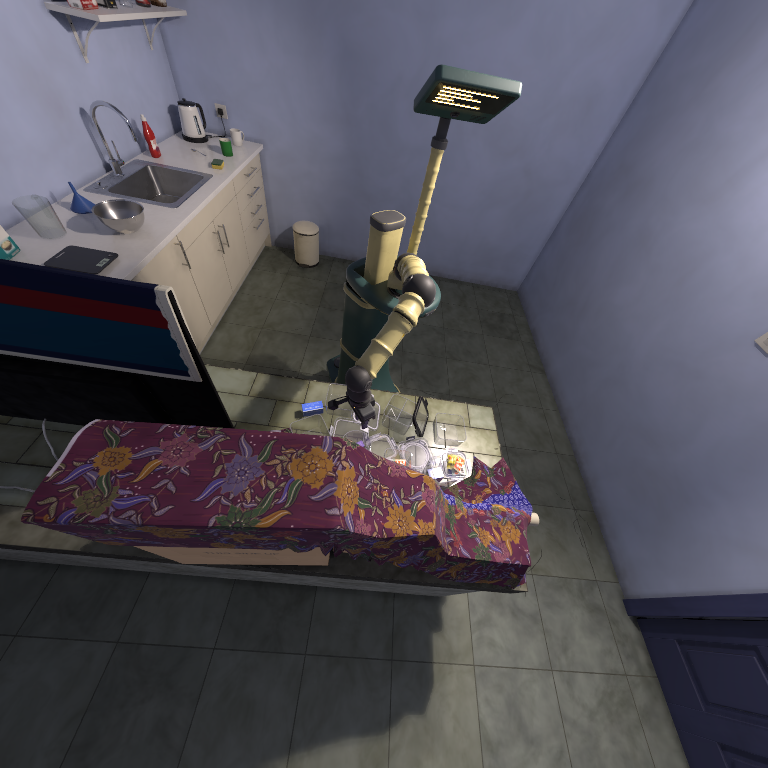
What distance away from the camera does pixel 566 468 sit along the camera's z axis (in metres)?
2.181

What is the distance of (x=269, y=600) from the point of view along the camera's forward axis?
1457 millimetres

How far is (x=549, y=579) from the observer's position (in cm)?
171.8

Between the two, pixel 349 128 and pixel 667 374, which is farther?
pixel 349 128

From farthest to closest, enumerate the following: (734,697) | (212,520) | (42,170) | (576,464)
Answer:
(576,464), (42,170), (734,697), (212,520)

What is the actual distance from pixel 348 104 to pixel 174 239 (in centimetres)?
175.0

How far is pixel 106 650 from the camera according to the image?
1.270m

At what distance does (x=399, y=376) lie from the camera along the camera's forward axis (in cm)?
244.5

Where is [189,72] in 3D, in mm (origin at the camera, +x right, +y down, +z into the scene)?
(-1451, -2325, 2239)

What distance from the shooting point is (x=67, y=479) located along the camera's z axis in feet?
1.607

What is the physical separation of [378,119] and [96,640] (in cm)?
358.5

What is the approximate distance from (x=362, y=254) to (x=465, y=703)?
3.502 meters

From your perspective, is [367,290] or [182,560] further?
[367,290]

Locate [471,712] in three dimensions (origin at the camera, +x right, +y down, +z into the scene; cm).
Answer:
(39.0, 146.5, 133.8)

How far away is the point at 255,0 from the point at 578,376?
3.412m

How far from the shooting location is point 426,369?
254.1cm

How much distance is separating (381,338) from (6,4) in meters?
2.236

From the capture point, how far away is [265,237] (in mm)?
3040

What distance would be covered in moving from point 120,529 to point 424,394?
2028 millimetres

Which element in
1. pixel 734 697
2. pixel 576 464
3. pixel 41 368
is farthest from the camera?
pixel 576 464

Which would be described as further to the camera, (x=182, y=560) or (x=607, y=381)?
(x=607, y=381)

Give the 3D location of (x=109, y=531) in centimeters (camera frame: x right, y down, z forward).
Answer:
(-47.4, 25.5, 51.8)

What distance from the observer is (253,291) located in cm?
277.2
